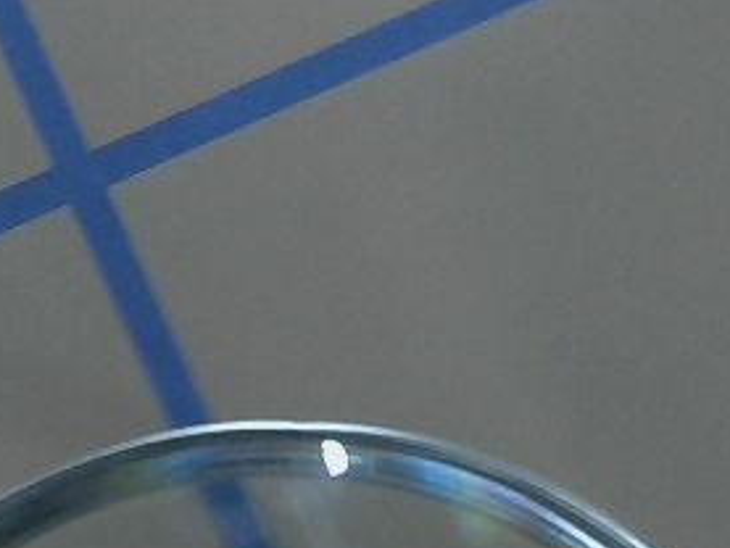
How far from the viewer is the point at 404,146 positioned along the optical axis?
0.30 metres

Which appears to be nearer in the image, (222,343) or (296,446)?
(296,446)

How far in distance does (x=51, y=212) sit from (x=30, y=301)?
23mm

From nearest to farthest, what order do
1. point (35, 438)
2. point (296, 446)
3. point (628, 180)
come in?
point (296, 446), point (35, 438), point (628, 180)

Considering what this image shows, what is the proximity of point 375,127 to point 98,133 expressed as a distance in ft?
0.22

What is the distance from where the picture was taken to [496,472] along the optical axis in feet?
0.69

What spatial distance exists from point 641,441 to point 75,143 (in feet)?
0.51

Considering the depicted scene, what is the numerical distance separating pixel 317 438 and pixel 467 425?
91 mm

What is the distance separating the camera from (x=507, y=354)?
29.6 centimetres

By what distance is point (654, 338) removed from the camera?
0.980ft

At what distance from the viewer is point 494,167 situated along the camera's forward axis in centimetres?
30.5

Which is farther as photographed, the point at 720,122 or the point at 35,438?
the point at 720,122

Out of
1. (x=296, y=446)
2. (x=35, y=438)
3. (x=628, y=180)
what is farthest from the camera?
(x=628, y=180)

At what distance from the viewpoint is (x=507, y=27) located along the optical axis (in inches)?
12.27

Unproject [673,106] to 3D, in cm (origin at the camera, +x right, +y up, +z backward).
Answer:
(7.4, 4.0, -31.0)

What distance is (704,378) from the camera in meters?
0.30

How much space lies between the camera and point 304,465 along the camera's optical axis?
8.28 inches

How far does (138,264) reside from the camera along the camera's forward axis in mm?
295

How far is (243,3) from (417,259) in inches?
3.07

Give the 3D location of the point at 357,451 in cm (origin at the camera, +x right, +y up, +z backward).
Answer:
(-0.1, -3.0, -20.8)

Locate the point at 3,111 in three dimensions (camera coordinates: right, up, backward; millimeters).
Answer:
(-90, 41, -300)

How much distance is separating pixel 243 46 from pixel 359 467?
0.14 m

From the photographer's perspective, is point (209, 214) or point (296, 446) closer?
point (296, 446)
